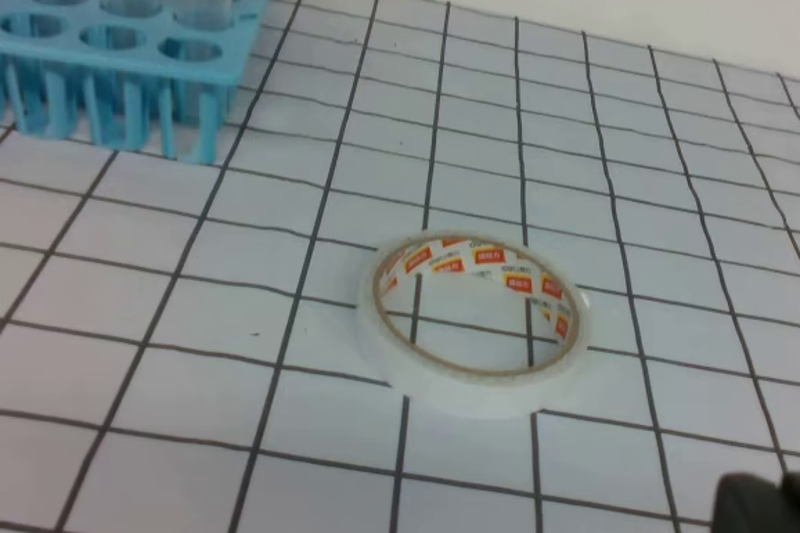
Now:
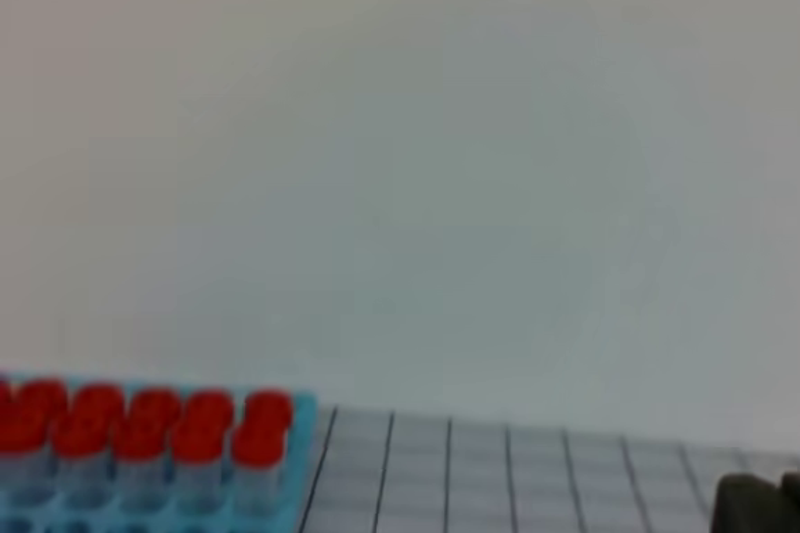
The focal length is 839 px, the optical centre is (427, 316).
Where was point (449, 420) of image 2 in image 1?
[447, 1]
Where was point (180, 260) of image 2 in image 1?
out of view
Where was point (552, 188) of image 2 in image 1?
out of view
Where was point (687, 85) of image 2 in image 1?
out of view
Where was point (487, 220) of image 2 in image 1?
out of view
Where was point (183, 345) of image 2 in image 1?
out of view
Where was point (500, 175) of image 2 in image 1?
out of view
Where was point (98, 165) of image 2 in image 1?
out of view
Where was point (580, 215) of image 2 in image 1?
out of view
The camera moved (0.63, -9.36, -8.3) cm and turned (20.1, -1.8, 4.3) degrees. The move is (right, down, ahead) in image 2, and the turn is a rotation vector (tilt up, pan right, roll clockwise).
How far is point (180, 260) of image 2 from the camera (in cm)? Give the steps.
Same point in image 1: out of view, so can't triangulate
Estimated depth ~ 65.6 cm
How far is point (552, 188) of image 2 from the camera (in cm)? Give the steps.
Same point in image 1: out of view, so can't triangulate
Estimated depth ~ 62.1 cm
